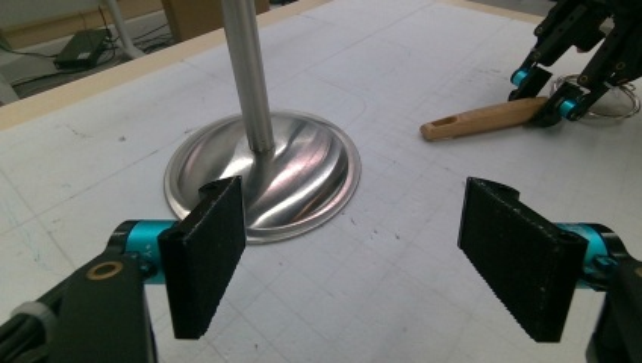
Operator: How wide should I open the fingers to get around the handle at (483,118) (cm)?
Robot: 2.1 cm.
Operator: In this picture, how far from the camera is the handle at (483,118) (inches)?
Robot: 11.1 in.
